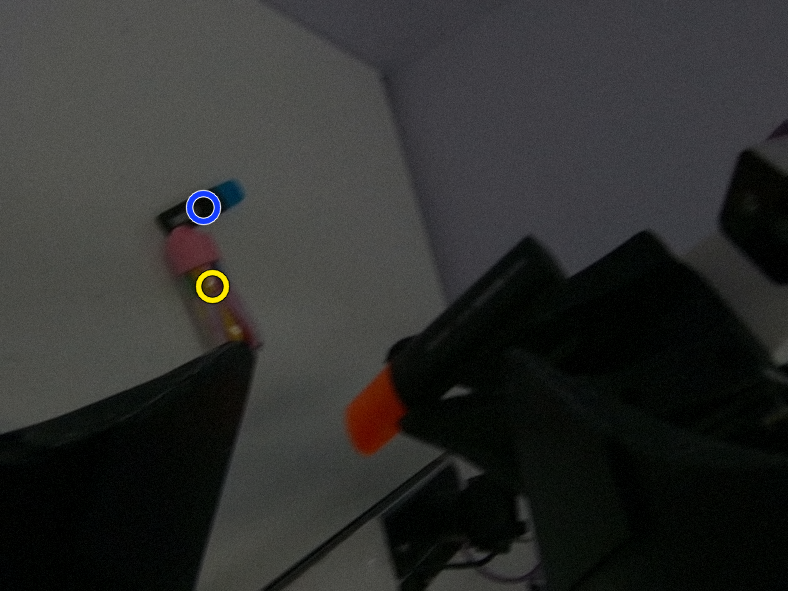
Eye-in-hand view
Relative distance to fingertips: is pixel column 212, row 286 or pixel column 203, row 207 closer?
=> Pixel column 212, row 286
